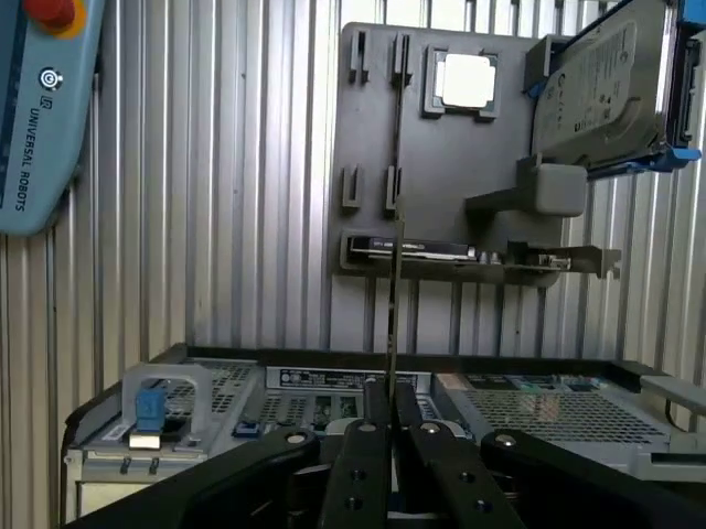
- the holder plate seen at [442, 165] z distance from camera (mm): 377
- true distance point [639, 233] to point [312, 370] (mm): 326
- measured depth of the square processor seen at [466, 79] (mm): 359
